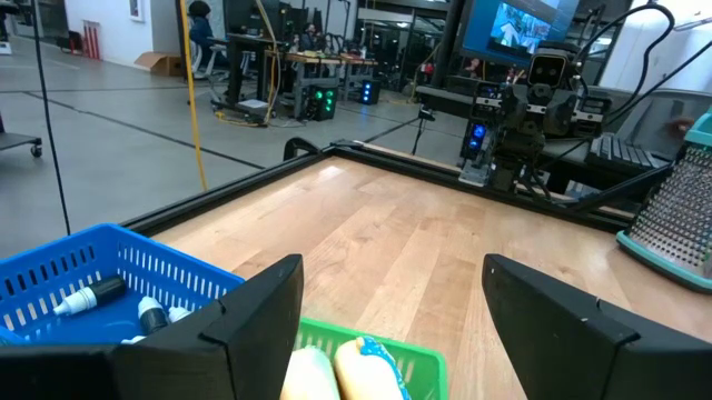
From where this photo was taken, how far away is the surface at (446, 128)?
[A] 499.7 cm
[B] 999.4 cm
A

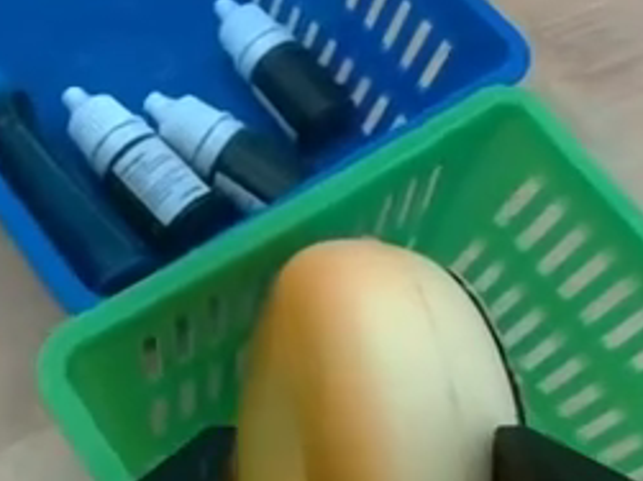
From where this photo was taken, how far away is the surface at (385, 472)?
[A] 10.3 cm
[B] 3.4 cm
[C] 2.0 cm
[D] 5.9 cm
A

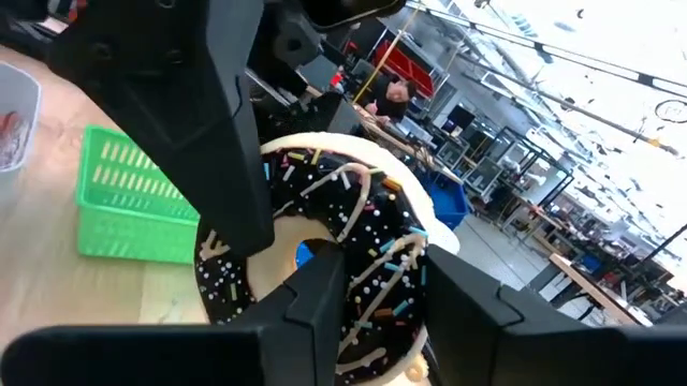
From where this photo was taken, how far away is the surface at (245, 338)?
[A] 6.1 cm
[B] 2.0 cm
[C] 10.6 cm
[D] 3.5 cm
D

